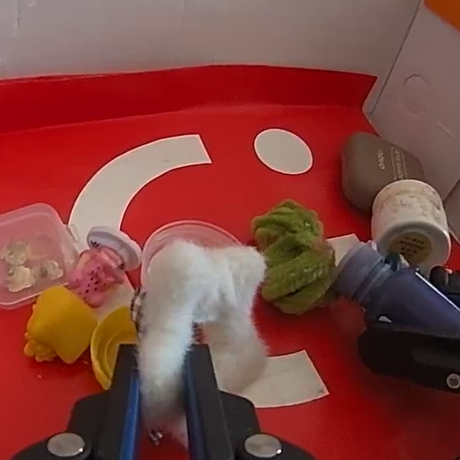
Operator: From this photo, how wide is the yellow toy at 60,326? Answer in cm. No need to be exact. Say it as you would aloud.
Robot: Two centimetres
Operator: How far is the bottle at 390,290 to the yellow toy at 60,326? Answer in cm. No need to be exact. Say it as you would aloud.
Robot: Eleven centimetres
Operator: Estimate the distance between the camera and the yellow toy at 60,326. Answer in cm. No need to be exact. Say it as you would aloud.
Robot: Thirteen centimetres
